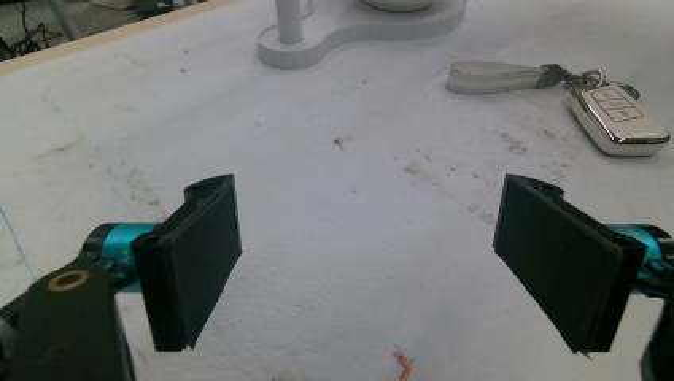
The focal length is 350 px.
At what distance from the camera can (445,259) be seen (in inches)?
6.78

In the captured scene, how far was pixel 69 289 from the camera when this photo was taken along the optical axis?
0.061 m

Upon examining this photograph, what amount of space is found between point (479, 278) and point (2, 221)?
0.250 meters

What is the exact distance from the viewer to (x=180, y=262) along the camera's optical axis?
7.0 centimetres

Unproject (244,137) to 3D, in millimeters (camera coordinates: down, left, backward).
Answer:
(-36, 63, -232)

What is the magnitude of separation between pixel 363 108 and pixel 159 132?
143mm

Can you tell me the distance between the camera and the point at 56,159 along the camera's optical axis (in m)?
0.216

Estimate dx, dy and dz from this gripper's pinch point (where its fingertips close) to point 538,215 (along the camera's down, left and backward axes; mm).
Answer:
(-1, -42, 25)

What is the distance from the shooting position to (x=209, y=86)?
0.272m

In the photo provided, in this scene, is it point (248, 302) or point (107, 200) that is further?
point (107, 200)

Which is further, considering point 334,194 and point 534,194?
point 334,194

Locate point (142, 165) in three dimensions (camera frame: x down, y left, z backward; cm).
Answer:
(-1.5, 12.1, -21.3)

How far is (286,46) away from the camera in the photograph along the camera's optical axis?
289 millimetres

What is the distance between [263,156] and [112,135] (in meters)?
0.106

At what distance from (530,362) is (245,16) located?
37.9 centimetres

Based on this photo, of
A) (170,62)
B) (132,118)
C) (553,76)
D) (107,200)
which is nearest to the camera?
(107,200)

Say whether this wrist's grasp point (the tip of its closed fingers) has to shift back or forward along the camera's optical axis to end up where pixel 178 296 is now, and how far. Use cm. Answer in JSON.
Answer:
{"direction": "back", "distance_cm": 4.4}

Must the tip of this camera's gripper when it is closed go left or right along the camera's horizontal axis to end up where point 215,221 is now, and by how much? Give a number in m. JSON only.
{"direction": "left", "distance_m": 0.040}

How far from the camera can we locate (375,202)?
0.644ft

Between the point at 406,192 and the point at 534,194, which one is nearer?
the point at 534,194

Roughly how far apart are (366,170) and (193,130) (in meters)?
0.122

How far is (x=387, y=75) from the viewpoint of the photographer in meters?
0.286

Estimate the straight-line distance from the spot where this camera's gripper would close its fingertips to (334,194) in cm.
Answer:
8.7

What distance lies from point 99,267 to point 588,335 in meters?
0.100

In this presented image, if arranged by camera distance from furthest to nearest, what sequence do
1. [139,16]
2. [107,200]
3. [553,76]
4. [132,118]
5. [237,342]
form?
[139,16], [553,76], [132,118], [107,200], [237,342]

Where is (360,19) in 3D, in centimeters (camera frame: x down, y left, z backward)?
(-16.2, -2.2, -32.4)

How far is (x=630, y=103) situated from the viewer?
0.235 m
